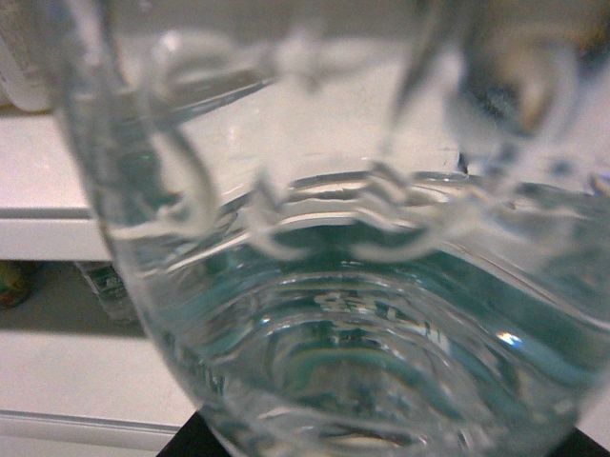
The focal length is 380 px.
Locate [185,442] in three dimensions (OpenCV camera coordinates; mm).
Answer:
(-27, 44, 81)

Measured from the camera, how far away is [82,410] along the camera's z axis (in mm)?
448

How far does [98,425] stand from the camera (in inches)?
17.14

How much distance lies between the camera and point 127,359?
1.624 feet

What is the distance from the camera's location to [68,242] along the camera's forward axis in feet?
0.767

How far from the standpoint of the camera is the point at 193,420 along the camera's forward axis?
8.8 centimetres

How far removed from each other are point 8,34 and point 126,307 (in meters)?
0.314

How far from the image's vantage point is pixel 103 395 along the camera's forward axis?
18.11 inches

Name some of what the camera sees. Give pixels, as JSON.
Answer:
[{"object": "water bottle", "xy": [324, 287]}]

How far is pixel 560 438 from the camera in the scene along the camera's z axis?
0.076 meters

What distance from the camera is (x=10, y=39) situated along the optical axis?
0.997 ft

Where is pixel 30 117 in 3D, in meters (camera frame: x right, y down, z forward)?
(-0.282, -0.121, 0.377)
